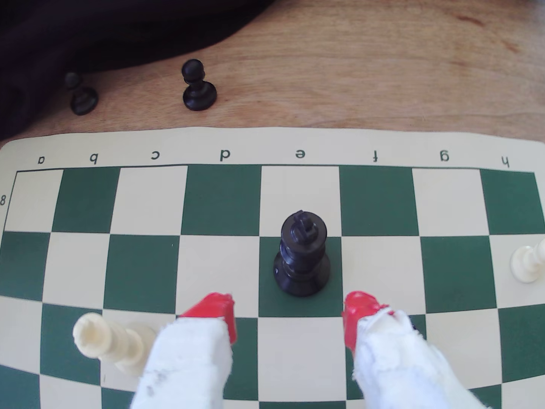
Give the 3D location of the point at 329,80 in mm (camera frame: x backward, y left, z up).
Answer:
(-252, -31, 69)

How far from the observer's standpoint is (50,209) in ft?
0.737

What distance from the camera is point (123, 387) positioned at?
18.6 cm

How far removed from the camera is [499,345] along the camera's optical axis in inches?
7.29

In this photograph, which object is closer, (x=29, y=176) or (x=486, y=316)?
(x=486, y=316)

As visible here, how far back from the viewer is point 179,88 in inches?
9.99

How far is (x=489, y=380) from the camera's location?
0.586ft

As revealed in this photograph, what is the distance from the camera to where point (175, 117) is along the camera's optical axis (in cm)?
24.5

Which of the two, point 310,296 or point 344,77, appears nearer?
point 310,296

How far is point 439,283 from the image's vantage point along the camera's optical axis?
20.0cm

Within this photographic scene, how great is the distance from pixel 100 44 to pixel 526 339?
0.282 metres

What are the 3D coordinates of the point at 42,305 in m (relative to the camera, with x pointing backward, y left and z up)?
(-0.203, 0.118, -0.050)

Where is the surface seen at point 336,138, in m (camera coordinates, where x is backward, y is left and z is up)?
(-0.234, -0.032, 0.034)

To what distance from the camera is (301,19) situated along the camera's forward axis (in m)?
0.273

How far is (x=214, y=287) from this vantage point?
0.670 feet

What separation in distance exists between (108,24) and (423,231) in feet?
0.653

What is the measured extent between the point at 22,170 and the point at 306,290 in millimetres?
178

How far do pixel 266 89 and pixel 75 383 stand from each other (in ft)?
0.606

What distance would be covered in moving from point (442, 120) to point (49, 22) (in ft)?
0.739

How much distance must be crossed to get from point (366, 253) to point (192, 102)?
121 millimetres
